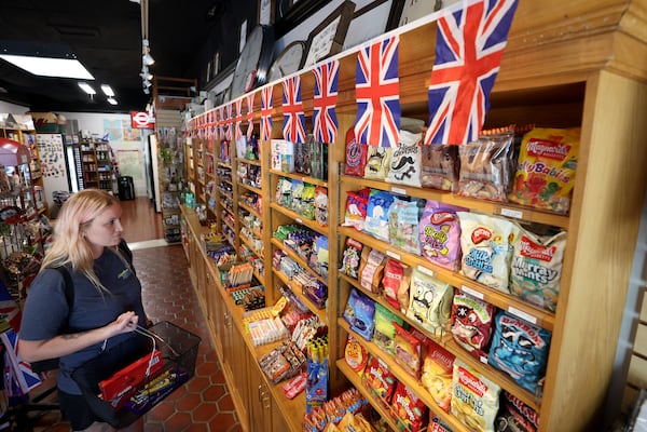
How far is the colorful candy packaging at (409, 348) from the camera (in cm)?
135.9
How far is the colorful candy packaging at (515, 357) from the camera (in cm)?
93.8
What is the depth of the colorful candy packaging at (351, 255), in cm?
165.7
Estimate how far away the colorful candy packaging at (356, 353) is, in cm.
172.6
